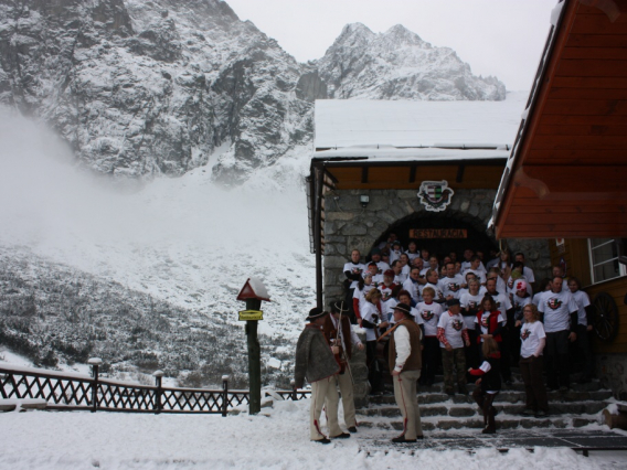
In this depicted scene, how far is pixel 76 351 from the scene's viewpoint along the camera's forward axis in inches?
964

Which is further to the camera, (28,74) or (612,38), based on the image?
(28,74)

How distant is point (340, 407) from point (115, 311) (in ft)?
89.0

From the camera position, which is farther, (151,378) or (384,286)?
(151,378)

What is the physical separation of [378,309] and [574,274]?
306 cm

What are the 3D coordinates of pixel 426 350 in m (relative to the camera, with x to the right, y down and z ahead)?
(1.39, 1.42, 6.55)

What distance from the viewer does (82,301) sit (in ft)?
104

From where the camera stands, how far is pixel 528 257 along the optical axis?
8450 mm

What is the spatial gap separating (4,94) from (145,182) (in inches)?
1056

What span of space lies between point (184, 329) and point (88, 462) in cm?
2523

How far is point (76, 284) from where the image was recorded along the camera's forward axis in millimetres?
34747

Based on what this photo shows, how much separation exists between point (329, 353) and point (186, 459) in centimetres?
168

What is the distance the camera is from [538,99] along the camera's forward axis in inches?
138

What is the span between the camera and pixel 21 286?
3238 cm

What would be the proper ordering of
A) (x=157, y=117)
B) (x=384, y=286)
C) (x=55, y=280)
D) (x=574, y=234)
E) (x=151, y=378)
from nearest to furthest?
(x=574, y=234) → (x=384, y=286) → (x=151, y=378) → (x=55, y=280) → (x=157, y=117)

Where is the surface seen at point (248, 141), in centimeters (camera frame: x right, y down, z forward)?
(-894, -1291, 7347)

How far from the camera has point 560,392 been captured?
6.13 meters

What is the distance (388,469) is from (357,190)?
538 centimetres

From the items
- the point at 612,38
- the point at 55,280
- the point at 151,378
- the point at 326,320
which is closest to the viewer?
the point at 612,38

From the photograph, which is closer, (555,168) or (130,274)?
(555,168)

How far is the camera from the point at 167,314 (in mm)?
30851

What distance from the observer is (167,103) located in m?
77.3

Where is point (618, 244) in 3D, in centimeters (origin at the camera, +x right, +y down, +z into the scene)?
(264, 8, 462)
